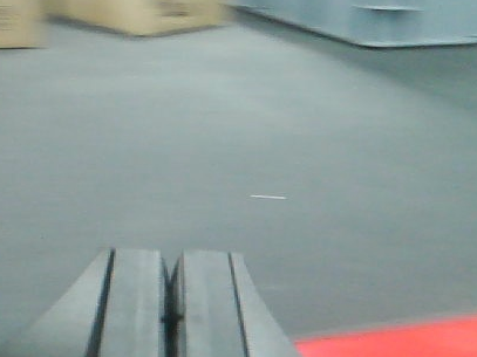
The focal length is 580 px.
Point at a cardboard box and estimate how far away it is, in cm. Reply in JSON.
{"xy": [149, 1], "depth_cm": 94.6}
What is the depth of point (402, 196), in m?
0.475
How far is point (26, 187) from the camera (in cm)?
44.8
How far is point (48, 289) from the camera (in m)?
0.332
